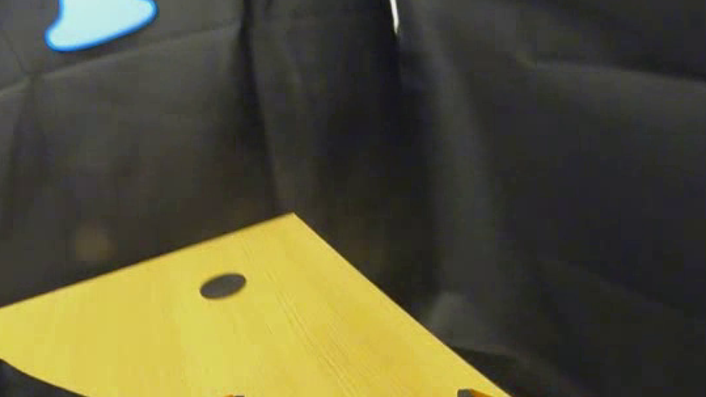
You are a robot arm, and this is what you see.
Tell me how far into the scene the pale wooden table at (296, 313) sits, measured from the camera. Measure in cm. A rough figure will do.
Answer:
36 cm or so.
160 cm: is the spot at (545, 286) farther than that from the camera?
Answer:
no
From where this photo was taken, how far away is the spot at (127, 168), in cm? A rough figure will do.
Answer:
55 cm from the camera.
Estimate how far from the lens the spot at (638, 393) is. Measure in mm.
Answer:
That's 541 mm.
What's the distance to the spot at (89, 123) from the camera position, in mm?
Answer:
Roughly 514 mm.
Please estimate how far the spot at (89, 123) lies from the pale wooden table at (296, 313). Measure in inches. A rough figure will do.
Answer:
roughly 17 in
